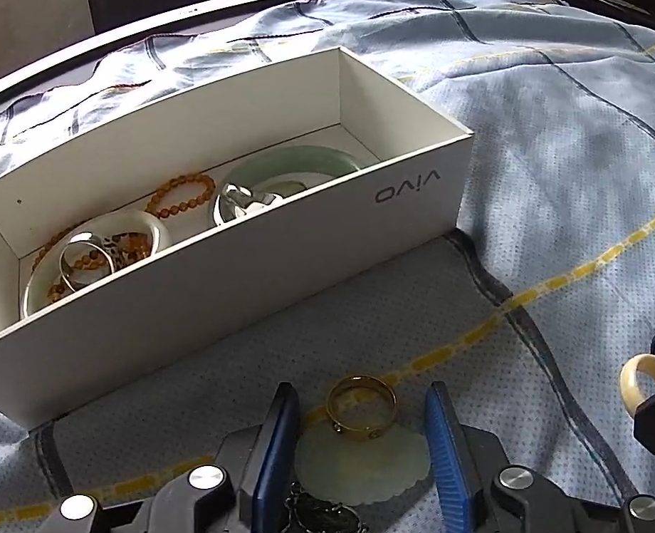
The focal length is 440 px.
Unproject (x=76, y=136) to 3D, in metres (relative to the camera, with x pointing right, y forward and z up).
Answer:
(-0.107, 0.159, 0.056)

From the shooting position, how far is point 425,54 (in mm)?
295

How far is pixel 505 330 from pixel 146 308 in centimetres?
11.4

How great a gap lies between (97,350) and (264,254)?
5.8 centimetres

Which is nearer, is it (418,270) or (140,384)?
(140,384)

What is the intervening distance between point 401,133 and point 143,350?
130 millimetres

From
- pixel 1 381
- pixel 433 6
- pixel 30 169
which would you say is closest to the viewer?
pixel 1 381

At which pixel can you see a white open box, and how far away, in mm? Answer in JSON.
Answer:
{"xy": [219, 314], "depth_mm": 133}

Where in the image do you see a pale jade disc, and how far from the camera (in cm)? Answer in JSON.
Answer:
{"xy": [362, 471], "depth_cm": 11.3}

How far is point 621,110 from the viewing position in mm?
222

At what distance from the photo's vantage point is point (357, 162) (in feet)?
0.61

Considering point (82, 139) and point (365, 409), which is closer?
point (365, 409)

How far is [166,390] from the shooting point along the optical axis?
130mm

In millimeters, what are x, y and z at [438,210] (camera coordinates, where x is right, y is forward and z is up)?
(41, 156, 21)

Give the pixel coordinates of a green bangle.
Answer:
(290, 161)

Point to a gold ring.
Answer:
(362, 428)

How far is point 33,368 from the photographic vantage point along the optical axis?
107 millimetres

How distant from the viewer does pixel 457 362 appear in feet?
0.44

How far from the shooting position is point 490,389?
0.414 feet

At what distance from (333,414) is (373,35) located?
31.1 cm

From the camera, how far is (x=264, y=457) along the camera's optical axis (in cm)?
8.6
